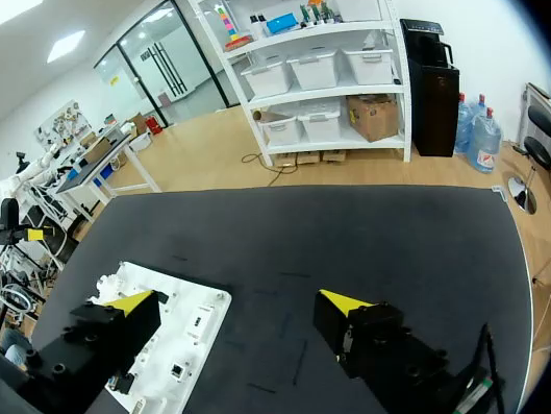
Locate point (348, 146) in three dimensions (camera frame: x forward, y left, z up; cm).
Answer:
(141.1, -50.3, 41.1)

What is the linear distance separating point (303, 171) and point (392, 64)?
0.979 metres

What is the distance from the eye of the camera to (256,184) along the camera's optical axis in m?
1.627

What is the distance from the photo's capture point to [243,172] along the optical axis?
177.9 centimetres

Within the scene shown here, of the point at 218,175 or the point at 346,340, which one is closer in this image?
the point at 346,340

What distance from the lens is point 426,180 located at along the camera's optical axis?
46.01 inches

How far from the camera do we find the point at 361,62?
3.031 ft

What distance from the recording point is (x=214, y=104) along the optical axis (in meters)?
2.962

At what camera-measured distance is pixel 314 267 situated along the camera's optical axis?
0.954 ft

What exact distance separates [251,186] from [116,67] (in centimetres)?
318.9

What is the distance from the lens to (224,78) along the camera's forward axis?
2.627 meters

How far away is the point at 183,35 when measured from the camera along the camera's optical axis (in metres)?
2.123

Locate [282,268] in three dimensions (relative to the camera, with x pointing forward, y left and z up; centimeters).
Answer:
(30.5, -1.1, -8.7)

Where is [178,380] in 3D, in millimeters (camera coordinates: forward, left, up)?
(194, 114, -219)

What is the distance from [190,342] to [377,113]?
1.423 meters

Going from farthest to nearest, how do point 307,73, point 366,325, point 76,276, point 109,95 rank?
point 109,95, point 307,73, point 76,276, point 366,325

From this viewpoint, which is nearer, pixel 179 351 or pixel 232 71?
pixel 179 351

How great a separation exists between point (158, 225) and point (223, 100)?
2.921 m

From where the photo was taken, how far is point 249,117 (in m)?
1.415

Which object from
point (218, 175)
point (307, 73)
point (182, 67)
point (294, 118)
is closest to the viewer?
point (307, 73)

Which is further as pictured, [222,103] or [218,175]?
[222,103]

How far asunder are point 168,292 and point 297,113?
1.402 metres

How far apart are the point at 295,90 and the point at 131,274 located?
1.305 meters
